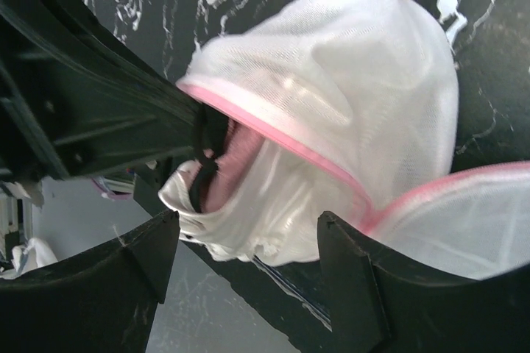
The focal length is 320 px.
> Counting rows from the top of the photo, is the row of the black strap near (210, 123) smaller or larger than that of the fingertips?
smaller
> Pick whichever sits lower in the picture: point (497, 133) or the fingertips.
the fingertips
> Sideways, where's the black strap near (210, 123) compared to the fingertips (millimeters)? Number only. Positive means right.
-19
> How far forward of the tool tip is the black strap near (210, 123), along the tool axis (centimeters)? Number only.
5.0
